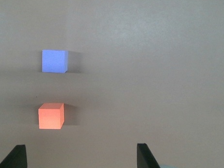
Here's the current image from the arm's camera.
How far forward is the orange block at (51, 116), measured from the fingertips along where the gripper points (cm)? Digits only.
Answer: 36.4
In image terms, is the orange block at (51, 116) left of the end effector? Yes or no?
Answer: Yes.
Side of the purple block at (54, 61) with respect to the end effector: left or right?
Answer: left
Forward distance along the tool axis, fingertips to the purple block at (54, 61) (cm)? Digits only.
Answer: 34.9
